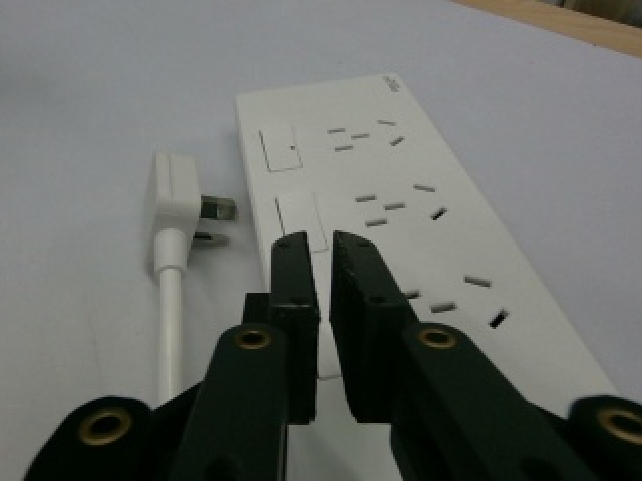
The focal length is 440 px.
**Question:** Farther one, the point at column 27, row 67 or the point at column 408, row 113?
**Answer:** The point at column 27, row 67.

**Question:** Tell me the distance from the viewpoint to the point at column 416, row 307. No need to be exact.
**Answer:** 5 in.

**Question:** Does the point at column 53, row 347 lie farther from the camera than the point at column 101, row 235? Return a boolean.
**Answer:** False

**Question:** distance the point at column 408, row 113 and the point at column 568, row 147
No need to be exact.
**Answer:** 3 in.

**Question:** Please verify whether the lens is less than 4 in from the point at column 568, row 147. Return a boolean.
**Answer:** False

**Question:** Camera-to-point at column 51, row 427 range? No need to be exact.
**Answer:** 5 in.

**Question:** Calculate the distance from the point at column 27, row 67 to the point at column 51, row 427. No need to be exact.
**Answer:** 10 in.

**Question:** What is the direct line distance between the point at column 416, row 307 and the point at column 53, row 347? No need to be exact.
**Answer:** 5 in.

